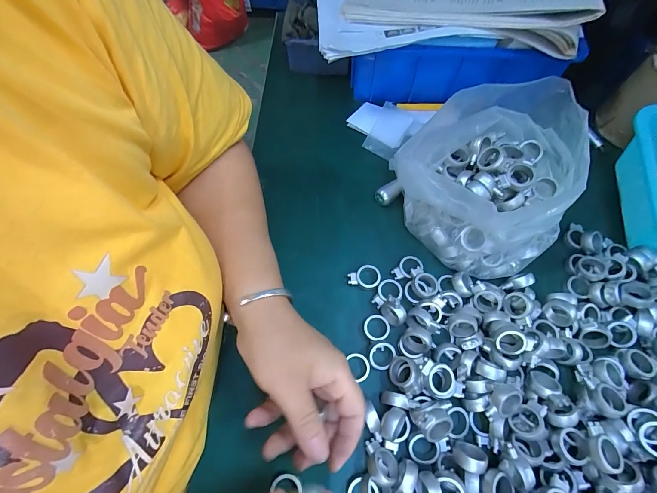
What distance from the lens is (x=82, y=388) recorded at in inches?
6.31

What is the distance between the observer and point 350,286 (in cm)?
33.2

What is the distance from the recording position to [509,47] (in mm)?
361

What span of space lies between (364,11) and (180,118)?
0.303m

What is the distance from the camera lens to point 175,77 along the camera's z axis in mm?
201

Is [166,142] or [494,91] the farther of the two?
[494,91]

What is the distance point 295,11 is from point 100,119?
42.9 cm

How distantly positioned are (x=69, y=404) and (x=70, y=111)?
5.32 inches

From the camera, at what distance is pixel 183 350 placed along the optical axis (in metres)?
0.200

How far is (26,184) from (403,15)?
40.3 cm

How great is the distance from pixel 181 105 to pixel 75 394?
0.173 m

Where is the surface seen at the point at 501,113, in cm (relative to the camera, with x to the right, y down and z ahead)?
(17.9, -13.7, 31.7)

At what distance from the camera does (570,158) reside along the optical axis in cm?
28.7

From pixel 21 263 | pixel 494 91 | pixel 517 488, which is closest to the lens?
pixel 21 263

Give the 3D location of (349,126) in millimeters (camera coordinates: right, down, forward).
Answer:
(30, -165, 427)

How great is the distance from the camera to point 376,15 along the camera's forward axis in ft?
1.234

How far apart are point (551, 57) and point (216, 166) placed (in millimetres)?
390

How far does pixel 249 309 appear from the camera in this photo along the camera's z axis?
8.89 inches

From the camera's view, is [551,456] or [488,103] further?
[488,103]

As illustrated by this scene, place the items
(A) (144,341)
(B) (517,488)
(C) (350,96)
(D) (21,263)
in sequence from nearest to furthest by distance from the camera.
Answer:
(D) (21,263) → (A) (144,341) → (B) (517,488) → (C) (350,96)

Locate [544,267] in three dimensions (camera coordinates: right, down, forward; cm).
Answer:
(24.8, 2.5, 35.1)

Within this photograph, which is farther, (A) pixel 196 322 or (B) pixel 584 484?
(B) pixel 584 484

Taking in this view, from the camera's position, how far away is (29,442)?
0.458 ft
